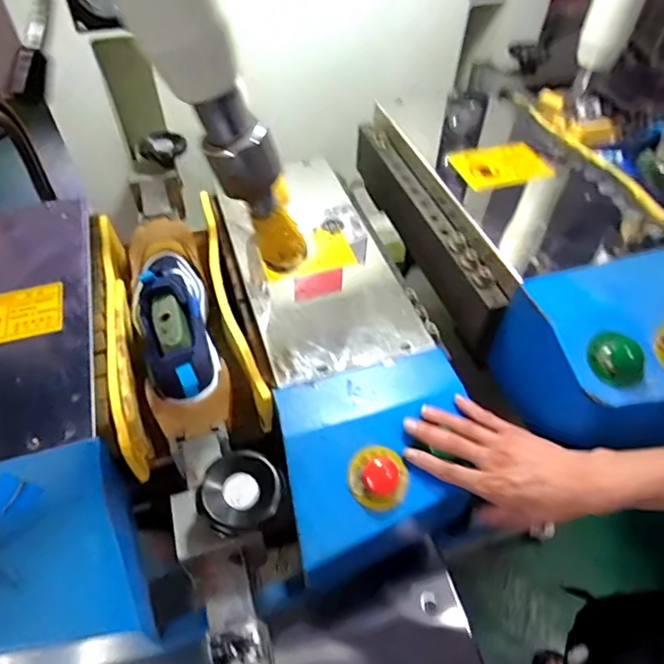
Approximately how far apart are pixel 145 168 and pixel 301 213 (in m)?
0.42

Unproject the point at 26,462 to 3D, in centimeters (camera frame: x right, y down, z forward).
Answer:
(-28.5, 12.2, 46.7)

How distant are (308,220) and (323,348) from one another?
65.2cm

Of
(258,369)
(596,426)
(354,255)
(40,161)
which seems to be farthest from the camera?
(40,161)

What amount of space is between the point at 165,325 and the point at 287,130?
2.614 ft

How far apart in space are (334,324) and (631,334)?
308 millimetres

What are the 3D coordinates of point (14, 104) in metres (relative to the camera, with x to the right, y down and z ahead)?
(-0.525, -0.376, 0.826)

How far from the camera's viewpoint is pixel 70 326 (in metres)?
0.58

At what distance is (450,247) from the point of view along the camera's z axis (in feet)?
1.97

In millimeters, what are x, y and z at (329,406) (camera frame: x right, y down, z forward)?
(-2, 77, 520)

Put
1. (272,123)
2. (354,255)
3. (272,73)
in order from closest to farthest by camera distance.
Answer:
1. (354,255)
2. (272,73)
3. (272,123)

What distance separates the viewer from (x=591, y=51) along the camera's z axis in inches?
26.20

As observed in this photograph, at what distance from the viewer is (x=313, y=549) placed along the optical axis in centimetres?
45.6

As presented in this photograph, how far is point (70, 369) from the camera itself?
0.54m

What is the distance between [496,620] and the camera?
123.8cm

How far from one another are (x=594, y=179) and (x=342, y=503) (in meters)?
0.53

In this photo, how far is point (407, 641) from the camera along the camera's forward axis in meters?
0.61

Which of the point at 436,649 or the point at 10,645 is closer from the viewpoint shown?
the point at 10,645

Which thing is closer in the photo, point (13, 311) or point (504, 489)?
point (504, 489)

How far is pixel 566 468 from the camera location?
44.5 cm

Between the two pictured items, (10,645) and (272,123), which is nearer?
(10,645)

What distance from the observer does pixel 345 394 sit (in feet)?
1.73

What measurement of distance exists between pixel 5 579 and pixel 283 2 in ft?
2.92
